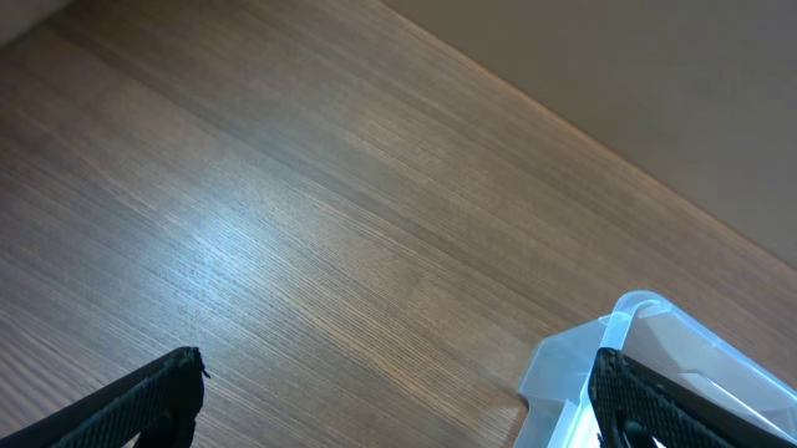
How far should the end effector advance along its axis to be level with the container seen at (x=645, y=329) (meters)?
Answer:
0.171 m.
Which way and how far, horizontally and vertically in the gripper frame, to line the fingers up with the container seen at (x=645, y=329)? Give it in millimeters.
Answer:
Right 189 mm; down 135 mm.
